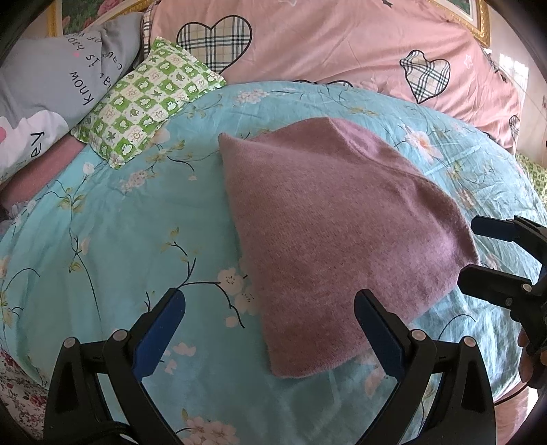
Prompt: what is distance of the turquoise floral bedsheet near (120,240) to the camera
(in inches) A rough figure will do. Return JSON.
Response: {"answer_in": 9}

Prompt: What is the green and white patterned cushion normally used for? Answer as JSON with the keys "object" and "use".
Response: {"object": "cushion", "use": "resting or supporting the head or body"}

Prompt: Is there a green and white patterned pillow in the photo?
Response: Yes, there is.

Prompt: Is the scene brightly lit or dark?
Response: Brightly lit

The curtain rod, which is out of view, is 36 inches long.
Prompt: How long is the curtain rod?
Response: 36 inches

